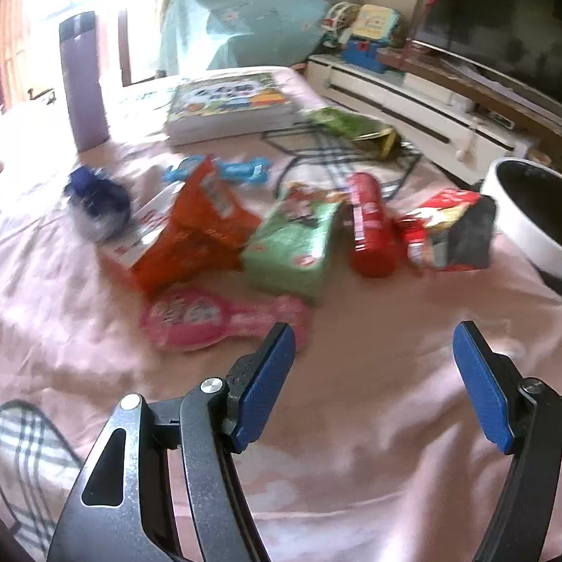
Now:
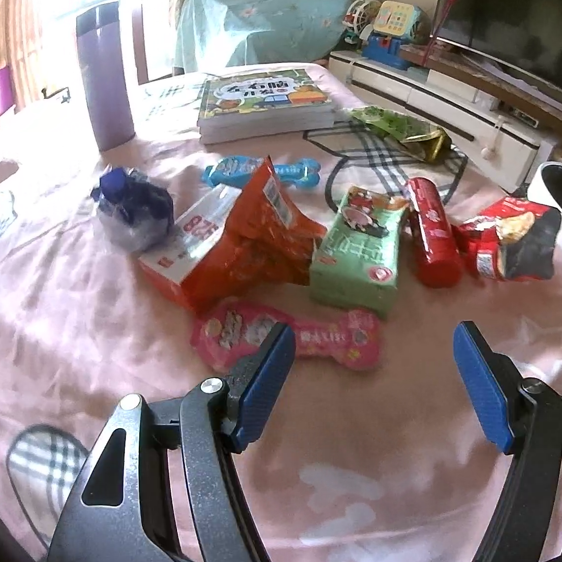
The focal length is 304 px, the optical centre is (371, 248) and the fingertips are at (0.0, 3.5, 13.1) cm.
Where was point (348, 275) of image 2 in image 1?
[275, 262]
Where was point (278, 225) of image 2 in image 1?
[215, 216]
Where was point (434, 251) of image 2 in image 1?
[366, 241]
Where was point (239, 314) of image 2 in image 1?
[182, 297]
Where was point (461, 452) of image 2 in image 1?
[383, 437]
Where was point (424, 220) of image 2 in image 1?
[360, 212]
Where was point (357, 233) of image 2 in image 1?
[292, 224]
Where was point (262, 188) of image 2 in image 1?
[200, 182]
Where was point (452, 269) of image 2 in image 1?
[385, 259]
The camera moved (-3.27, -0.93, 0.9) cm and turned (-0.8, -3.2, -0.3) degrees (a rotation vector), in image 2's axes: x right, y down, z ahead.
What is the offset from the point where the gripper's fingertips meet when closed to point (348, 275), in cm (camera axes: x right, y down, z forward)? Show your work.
Same point in image 1: (275, 262)
Lens distortion: small
With the camera's turn undone = (275, 262) rotated by (0.8, 3.2, 0.3) degrees = (293, 257)
Disparity in x = 293 − 348 = -55 px
Pixels from centre = 293 − 371 = -78 px
Depth = (focal length × move right − pixels from centre × move ahead) / disparity = (304 × (-3.27) − (-78) × 0.9) / (-55) = (-994.08 − (-70.2)) / (-55) = -923.88 / (-55) = 16.8 cm
Right of the camera = (x − centre x) × depth / focal length = (348 − 371) × 16.8 / 304 = -1.3 cm
Down from the camera = (y − centre y) × depth / focal length = (275 − 248) × 16.8 / 304 = 1.5 cm
From the fingertips = (right, down, depth) − fingertips = (-1.3, 1.5, 16.8) − (0.0, 3.5, 13.1) = (-1.3, -2.0, 3.7) cm
Would closing now pinch that exact spot? no
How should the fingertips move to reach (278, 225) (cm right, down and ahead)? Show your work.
Same point in image 1: (215, 216)
Lens distortion: too large to triangulate
Depth by eye ≈ 15.5 cm
Right of the camera ≈ -4.9 cm
Down from the camera ≈ -1.2 cm
From the fingertips = (right, down, depth) − fingertips = (-4.9, -1.2, 15.5) − (0.0, 3.5, 13.1) = (-4.9, -4.7, 2.4) cm
Would closing now pinch that exact spot? no
